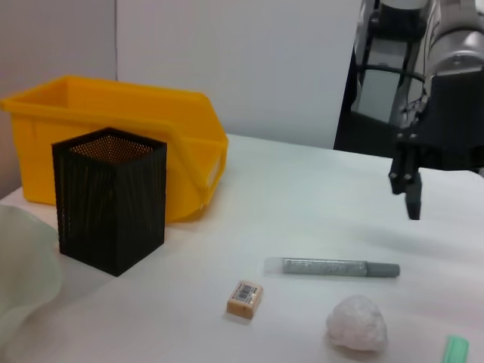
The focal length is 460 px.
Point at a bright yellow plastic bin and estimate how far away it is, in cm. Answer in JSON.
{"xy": [79, 113], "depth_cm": 46.1}
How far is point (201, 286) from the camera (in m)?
0.411
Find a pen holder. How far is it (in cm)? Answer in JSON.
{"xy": [110, 170], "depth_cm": 37.5}
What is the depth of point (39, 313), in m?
0.363
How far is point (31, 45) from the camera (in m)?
0.590
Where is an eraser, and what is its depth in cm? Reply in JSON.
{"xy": [244, 300], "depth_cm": 37.9}
